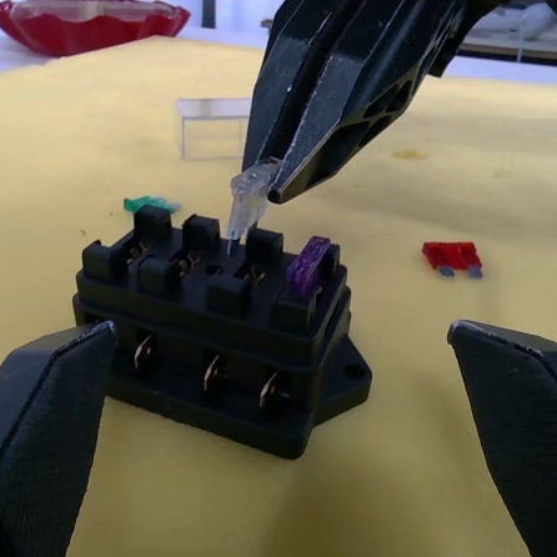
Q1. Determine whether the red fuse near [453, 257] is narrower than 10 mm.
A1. no

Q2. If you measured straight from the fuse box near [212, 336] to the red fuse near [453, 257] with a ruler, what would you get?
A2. approx. 119 mm

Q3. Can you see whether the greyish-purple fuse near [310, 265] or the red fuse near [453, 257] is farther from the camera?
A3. the red fuse

